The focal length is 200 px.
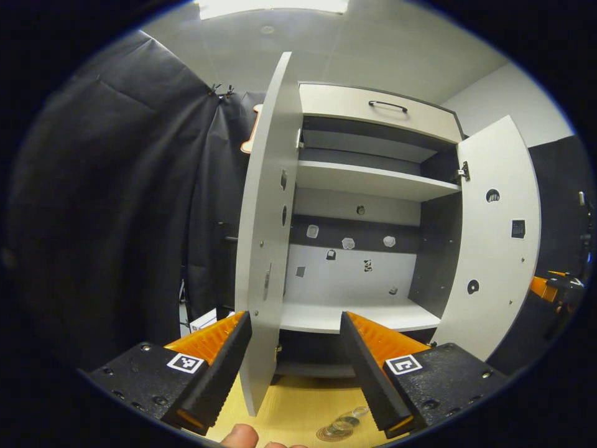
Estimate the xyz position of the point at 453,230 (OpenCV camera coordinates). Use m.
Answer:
(0.445, 0.019, 0.443)

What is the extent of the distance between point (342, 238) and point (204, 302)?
0.699 metres

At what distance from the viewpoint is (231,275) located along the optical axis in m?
0.767

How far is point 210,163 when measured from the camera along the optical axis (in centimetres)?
79.3

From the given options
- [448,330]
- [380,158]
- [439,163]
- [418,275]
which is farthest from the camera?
[380,158]

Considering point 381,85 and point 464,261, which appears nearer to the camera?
point 464,261

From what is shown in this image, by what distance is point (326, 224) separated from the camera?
707 millimetres

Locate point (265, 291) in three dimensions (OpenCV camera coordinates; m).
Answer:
(-0.045, 0.102, 0.250)

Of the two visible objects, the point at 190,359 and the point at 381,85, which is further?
the point at 381,85

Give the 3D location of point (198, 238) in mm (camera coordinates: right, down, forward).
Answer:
(-436, 71, 783)

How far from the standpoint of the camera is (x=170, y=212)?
668mm

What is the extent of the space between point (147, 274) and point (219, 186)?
0.511 meters

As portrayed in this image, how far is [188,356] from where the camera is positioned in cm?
6.3

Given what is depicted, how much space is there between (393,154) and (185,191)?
84.9 centimetres

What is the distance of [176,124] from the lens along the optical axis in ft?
1.845

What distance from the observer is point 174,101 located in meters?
0.501

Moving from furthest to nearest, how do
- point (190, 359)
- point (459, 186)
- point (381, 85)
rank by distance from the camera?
point (381, 85), point (459, 186), point (190, 359)

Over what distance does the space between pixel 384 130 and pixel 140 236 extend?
0.863 meters

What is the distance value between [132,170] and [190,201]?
0.346 m

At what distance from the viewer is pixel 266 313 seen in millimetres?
266

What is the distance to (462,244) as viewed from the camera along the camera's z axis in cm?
38.8

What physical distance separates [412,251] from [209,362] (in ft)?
2.489
